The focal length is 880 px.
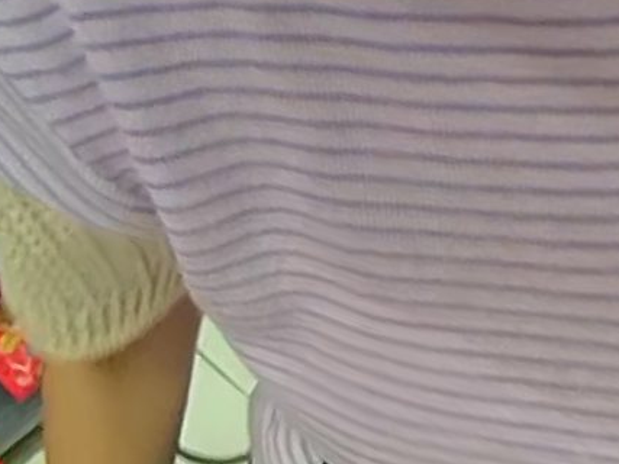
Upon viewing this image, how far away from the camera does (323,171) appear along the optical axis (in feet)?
0.718

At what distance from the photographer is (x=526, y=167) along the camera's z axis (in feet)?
0.678

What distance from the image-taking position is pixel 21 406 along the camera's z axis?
1238 millimetres

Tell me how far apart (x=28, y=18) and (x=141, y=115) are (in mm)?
38

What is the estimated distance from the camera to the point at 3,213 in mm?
299

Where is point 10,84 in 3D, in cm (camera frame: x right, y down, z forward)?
(-7.9, -3.9, 22.3)

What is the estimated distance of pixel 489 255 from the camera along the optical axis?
222 mm

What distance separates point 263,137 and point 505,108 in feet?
0.185

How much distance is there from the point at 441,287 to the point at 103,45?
0.338 feet

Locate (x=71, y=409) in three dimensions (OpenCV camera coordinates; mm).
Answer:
(-113, 83, 418)

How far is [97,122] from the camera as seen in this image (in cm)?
22.6

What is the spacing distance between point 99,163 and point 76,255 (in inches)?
3.84

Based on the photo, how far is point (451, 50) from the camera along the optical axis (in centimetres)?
19.3

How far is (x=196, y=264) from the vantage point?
0.787 feet

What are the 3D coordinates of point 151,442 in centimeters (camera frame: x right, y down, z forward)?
(-7.9, 10.3, 44.3)

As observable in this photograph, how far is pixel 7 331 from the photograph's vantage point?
48.04 inches

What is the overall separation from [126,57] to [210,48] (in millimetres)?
20
